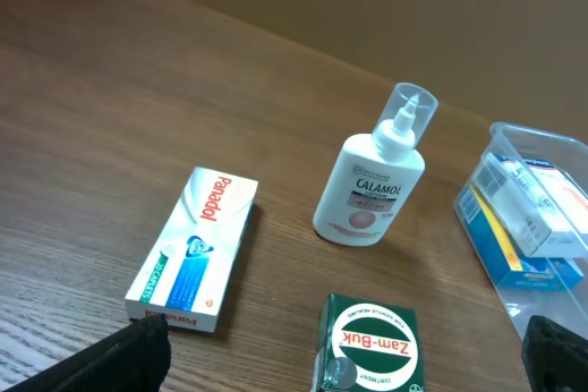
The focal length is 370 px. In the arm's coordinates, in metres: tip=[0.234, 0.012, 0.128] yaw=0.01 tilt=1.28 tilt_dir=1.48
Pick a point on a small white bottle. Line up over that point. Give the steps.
Small white bottle: pixel (378, 168)
Spot straight below the gripper: below the image
Error right in the image ≈ 0.040 m
Error up in the image ≈ 0.154 m
Image right, in the arm's axes = (cos(yaw), sin(yaw)) = (cos(0.01), sin(0.01)) = (1.000, 0.010)
Image up, in the arm's axes = (-sin(yaw), cos(yaw)) = (-0.010, 1.000)
Move = error right × image right + error up × image up = 0.040 × (1.000, 0.010) + 0.154 × (-0.010, 1.000) = (0.038, 0.154) m
New position = tip + move = (0.234, 0.012) + (0.038, 0.154) = (0.272, 0.166) m
Distance to move = √(0.038² + 0.154²) = 0.159 m
Lined up before moving (within 0.02 m)? 0.159 ≥ 0.02, so no
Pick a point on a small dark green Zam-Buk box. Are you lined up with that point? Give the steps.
Small dark green Zam-Buk box: pixel (368, 366)
Spot straight below the gripper: below the image
Error right in the image ≈ 0.053 m
Error up in the image ≈ 0.045 m
Image right, in the arm's axes = (cos(yaw), sin(yaw)) = (cos(0.01), sin(0.01)) = (1.000, 0.010)
Image up, in the arm's axes = (-sin(yaw), cos(yaw)) = (-0.010, 1.000)
Move = error right × image right + error up × image up = 0.053 × (1.000, 0.010) + 0.045 × (-0.010, 1.000) = (0.053, 0.046) m
New position = tip + move = (0.234, 0.012) + (0.053, 0.046) = (0.287, 0.058) m
Distance to move = √(0.053² + 0.046²) = 0.070 m
Lined up (within 0.02 m)? 0.070 ≥ 0.02, so no
